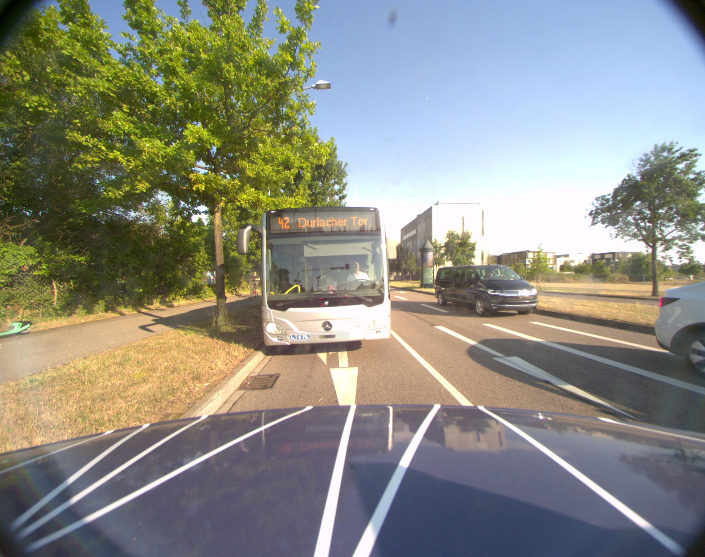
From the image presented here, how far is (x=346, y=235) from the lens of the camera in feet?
15.6

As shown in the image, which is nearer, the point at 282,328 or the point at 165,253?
the point at 282,328

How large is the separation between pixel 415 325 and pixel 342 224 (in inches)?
191

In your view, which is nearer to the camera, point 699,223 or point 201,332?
point 201,332

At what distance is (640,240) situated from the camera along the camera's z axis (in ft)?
66.1

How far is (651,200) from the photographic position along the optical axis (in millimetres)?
16491

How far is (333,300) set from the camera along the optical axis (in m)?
4.49

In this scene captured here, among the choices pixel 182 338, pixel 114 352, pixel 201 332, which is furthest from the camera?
pixel 201 332

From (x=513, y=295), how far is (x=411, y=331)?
148 inches

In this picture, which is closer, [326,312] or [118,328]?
[326,312]

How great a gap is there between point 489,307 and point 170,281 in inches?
545

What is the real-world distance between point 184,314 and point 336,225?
8910 mm

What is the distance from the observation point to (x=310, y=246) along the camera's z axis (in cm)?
465

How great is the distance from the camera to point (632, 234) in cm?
2088

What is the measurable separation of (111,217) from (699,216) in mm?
29637

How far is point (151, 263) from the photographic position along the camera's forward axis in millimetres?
10835

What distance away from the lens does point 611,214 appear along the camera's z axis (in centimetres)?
1853

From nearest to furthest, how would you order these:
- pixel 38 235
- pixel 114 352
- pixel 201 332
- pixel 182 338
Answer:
1. pixel 114 352
2. pixel 182 338
3. pixel 201 332
4. pixel 38 235

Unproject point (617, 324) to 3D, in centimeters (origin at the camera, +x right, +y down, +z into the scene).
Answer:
(724, 119, 680)

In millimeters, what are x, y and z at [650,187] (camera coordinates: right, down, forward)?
(19190, -6046, 16007)

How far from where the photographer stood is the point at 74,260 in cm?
814

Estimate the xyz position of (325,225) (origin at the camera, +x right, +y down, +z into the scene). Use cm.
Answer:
(-53, -107, 473)

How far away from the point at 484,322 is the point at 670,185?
18848 millimetres
